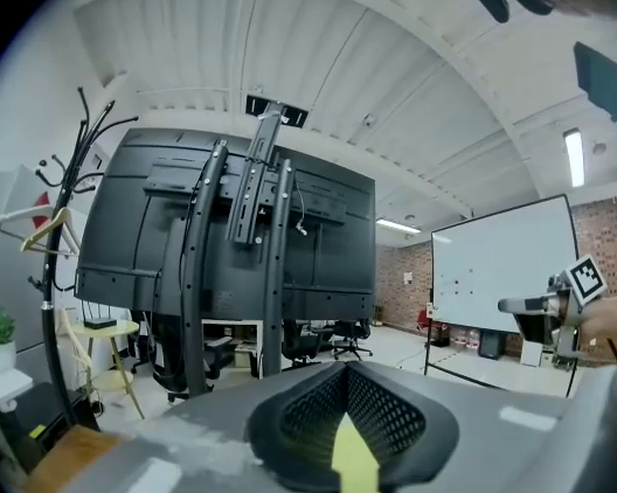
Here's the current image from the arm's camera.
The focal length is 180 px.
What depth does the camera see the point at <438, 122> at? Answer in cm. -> 141.5 cm
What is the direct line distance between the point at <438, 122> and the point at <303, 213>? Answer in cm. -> 204.2 cm
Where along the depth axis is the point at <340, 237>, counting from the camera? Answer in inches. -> 27.3 in
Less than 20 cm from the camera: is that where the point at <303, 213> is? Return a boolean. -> false
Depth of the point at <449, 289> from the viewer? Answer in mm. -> 1197 mm
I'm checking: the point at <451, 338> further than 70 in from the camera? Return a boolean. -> true
